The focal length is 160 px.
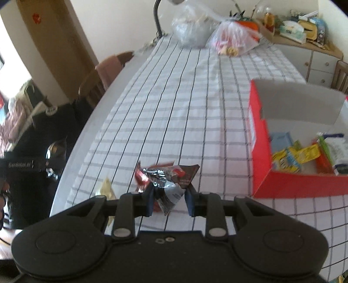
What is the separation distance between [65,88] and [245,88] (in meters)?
2.328

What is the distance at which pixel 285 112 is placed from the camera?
0.311 metres

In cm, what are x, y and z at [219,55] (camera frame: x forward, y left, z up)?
(59.0, -20.5, 39.7)

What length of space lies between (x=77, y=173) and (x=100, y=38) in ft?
3.806

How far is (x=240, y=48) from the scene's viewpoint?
1.737 feet

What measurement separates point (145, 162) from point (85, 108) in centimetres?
61.9

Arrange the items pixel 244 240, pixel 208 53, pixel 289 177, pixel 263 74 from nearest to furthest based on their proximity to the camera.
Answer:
pixel 244 240 → pixel 289 177 → pixel 263 74 → pixel 208 53

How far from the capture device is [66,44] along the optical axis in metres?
1.685

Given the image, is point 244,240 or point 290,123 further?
point 290,123

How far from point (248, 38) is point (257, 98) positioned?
458mm

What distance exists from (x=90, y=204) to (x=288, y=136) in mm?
356

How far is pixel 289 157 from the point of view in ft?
0.820

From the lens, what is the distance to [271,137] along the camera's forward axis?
292 mm

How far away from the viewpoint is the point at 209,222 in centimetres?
6.5

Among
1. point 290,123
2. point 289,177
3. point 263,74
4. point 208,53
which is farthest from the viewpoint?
point 208,53

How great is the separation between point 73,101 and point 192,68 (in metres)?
0.662

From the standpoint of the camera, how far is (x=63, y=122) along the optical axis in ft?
2.247

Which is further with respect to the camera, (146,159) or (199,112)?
(199,112)

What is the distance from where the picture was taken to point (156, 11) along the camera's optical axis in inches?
27.78

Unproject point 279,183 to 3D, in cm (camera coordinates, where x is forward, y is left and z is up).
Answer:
(18.7, -15.2, -5.1)

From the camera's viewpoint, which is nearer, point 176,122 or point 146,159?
point 146,159

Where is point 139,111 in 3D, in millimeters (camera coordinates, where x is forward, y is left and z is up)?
(467, 94, 108)

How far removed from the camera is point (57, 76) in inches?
65.09
